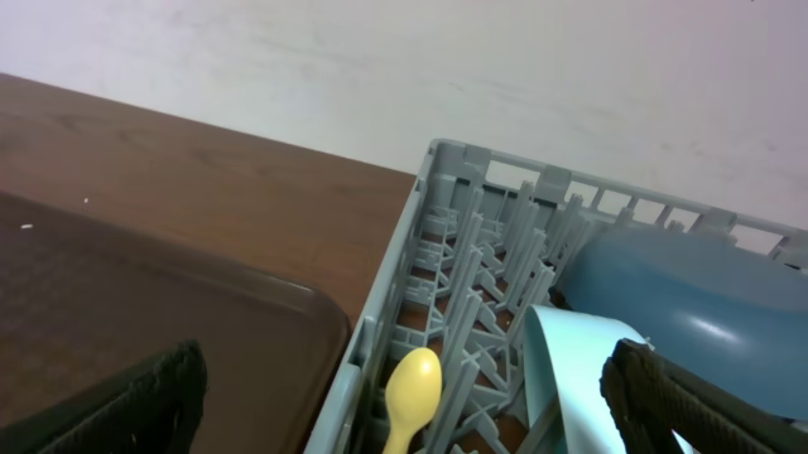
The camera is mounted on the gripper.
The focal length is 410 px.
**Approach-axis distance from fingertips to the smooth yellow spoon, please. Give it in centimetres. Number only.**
10.9

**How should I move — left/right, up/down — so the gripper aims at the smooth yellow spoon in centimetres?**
right by 0.7, then down by 11.6

